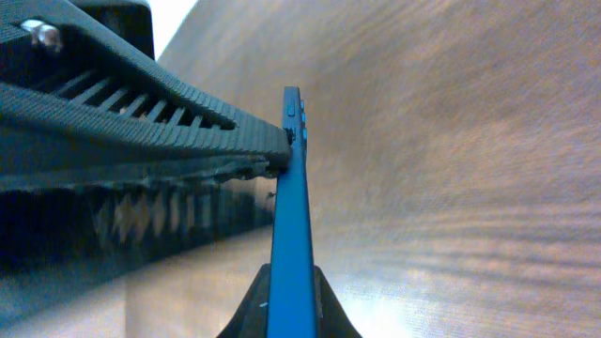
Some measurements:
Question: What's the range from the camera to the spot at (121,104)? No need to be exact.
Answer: I'd say 0.08 m.

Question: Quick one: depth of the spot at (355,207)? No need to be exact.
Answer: About 0.23 m from the camera.

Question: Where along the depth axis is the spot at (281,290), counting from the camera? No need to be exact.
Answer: The camera is 0.06 m from the spot at (281,290).

